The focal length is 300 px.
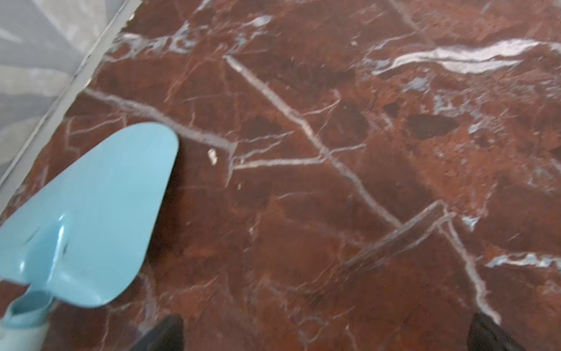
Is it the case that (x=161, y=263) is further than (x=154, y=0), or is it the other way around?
(x=154, y=0)

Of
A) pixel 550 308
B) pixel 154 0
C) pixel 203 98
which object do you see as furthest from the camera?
pixel 154 0

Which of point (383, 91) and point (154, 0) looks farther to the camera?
point (154, 0)

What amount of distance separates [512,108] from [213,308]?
18.4cm

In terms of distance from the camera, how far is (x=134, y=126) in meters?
0.19

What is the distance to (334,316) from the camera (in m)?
0.14

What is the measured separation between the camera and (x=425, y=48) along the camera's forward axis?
0.17 m

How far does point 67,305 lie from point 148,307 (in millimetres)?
41

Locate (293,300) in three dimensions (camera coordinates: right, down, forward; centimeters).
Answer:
(0.7, 5.5, 14.4)

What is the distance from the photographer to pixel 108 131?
0.19 meters

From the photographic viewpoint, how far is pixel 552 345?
0.379 feet

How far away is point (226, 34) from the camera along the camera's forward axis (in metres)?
0.20

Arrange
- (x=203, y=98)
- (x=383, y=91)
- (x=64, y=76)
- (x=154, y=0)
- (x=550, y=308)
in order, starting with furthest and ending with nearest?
1. (x=64, y=76)
2. (x=154, y=0)
3. (x=203, y=98)
4. (x=383, y=91)
5. (x=550, y=308)

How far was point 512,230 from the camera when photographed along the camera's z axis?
131 millimetres

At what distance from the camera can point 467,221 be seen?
0.14m

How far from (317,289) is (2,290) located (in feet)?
0.52

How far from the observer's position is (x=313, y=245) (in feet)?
0.49

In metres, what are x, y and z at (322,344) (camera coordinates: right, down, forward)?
(0.020, 0.070, 0.136)

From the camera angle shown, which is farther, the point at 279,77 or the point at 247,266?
the point at 279,77

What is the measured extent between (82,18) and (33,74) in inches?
2.25

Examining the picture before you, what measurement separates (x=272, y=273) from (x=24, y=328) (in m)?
0.10

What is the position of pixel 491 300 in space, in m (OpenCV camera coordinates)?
(0.096, 0.053, 0.125)
